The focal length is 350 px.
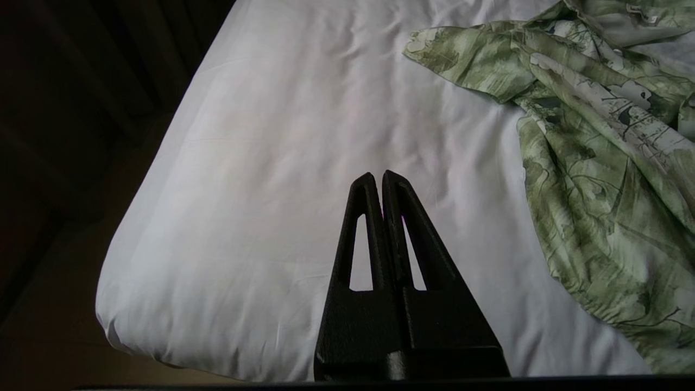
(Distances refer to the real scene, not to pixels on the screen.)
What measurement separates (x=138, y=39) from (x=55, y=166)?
0.602m

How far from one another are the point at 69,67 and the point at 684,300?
1493mm

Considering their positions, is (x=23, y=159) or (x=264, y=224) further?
(x=23, y=159)

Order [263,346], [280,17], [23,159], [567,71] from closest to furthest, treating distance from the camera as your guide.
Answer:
[263,346]
[567,71]
[280,17]
[23,159]

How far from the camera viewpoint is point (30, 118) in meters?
1.013

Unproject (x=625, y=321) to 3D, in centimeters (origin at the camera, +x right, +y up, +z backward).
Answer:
(23.2, -10.2, -28.8)

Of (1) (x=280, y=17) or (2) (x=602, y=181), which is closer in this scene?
(2) (x=602, y=181)

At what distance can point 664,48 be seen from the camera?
50.0cm

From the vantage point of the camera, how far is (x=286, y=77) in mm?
491

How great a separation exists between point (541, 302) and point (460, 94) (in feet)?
0.956

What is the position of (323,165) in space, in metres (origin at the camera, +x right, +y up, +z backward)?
(-0.025, 0.037, -0.394)

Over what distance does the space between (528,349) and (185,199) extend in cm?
34.9

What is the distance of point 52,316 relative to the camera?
1.093 meters

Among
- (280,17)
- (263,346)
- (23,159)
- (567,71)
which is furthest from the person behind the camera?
(23,159)

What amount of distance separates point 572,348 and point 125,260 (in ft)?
1.372

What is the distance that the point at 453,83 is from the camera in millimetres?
495

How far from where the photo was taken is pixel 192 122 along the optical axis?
1.422 ft

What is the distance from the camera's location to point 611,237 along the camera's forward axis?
306 millimetres

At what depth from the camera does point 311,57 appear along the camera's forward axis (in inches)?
20.73

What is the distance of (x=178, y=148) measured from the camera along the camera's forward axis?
0.411 meters

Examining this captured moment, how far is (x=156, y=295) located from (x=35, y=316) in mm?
1150

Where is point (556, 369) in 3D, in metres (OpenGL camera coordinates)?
(0.172, -0.139, -0.284)

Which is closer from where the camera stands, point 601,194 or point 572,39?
point 601,194
